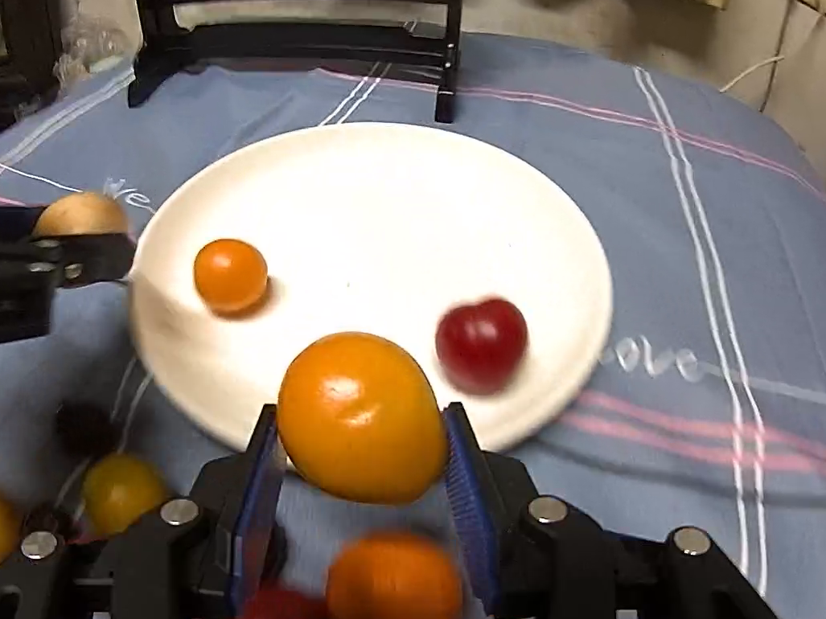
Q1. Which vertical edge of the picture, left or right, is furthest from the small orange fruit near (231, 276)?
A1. right

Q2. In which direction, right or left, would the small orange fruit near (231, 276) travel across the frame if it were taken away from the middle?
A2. left

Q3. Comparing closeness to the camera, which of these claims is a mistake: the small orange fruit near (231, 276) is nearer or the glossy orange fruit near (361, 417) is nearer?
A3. the small orange fruit is nearer

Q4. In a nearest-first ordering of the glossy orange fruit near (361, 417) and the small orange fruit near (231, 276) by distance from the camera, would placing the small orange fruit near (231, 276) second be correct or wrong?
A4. correct

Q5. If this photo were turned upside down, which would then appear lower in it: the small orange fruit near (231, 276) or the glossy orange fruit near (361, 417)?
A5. the small orange fruit

